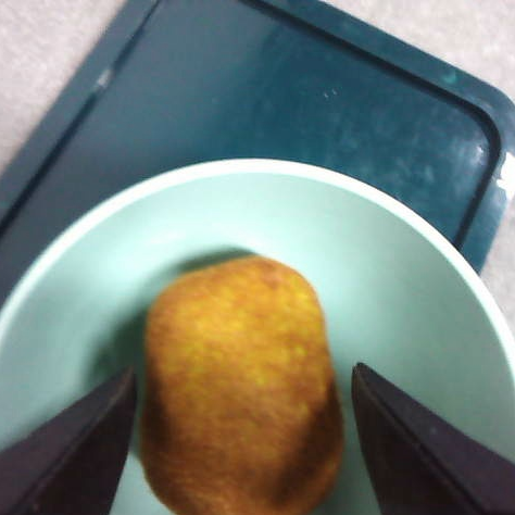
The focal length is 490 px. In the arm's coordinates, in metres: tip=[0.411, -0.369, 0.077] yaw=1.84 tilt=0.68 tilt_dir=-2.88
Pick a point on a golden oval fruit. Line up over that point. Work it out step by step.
Golden oval fruit: at (240, 385)
Going straight down, the gripper lands at: (250, 380)
Gap right in the picture ≈ -0.002 m
Gap up in the picture ≈ -0.001 m
Picture right, in the arm's axes = (cos(yaw), sin(yaw)) = (cos(1.84), sin(1.84)) = (-0.266, 0.964)
Picture up, in the arm's axes = (-sin(yaw), cos(yaw)) = (-0.964, -0.266)
Move = gap right × picture right + gap up × picture up = -0.002 × (-0.266, 0.964) + (-0.001) × (-0.964, -0.266) = (0.001, -0.002) m
Target = tip + move = (0.411, -0.369) + (0.001, -0.002) = (0.412, -0.371) m
Length of the move = √(0.001² + (-0.002)²) = 0.002 m
Lined up already (within 0.02 m)? 0.002 < 0.02, so yes
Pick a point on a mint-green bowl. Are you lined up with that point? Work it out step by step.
Mint-green bowl: at (411, 281)
Going straight down, the gripper lands at: (250, 380)
Gap right in the picture ≈ 0.043 m
Gap up in the picture ≈ 0.025 m
Picture right, in the arm's axes = (cos(yaw), sin(yaw)) = (cos(1.84), sin(1.84)) = (-0.266, 0.964)
Picture up, in the arm's axes = (-sin(yaw), cos(yaw)) = (-0.964, -0.266)
Move = gap right × picture right + gap up × picture up = 0.043 × (-0.266, 0.964) + 0.025 × (-0.964, -0.266) = (-0.036, 0.035) m
Target = tip + move = (0.411, -0.369) + (-0.036, 0.035) = (0.375, -0.334) m
Length of the move = √((-0.036)² + 0.035²) = 0.050 m
Lined up (within 0.02 m)? 0.050 ≥ 0.02, so no
